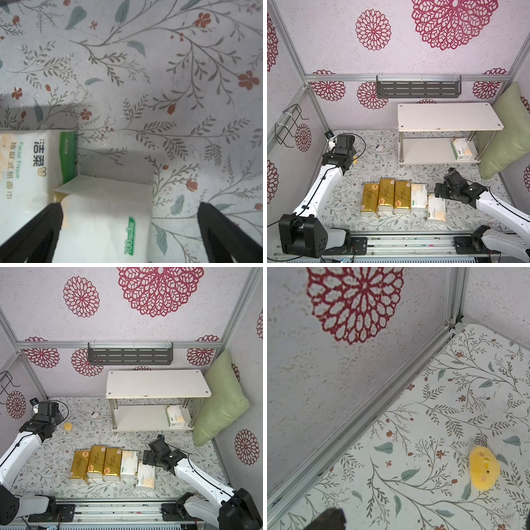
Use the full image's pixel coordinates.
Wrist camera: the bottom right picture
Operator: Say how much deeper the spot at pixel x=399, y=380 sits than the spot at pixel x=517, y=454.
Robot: ~164 millimetres
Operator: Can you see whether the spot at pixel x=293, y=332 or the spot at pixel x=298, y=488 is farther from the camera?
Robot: the spot at pixel x=298, y=488
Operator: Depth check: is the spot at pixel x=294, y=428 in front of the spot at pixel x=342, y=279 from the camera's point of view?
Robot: no
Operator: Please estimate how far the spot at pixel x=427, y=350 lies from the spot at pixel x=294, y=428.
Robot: ~317 millimetres
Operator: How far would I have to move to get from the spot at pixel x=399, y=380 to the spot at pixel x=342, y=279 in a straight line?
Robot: ~224 millimetres
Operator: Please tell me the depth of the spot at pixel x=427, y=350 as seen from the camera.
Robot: ~512 millimetres
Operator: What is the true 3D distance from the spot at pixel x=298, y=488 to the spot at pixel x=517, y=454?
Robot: ~364 millimetres
